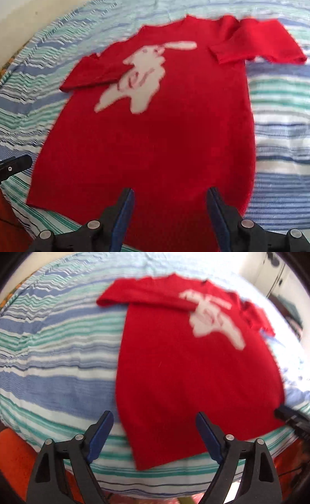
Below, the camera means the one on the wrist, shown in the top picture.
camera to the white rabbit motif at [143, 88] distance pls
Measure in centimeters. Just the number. 27.4
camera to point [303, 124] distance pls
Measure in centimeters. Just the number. 14.1
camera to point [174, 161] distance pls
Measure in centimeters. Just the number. 17.2
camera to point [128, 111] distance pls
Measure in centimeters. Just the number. 25.1
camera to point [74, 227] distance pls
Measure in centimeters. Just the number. 15.9
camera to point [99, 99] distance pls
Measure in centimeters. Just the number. 30.6
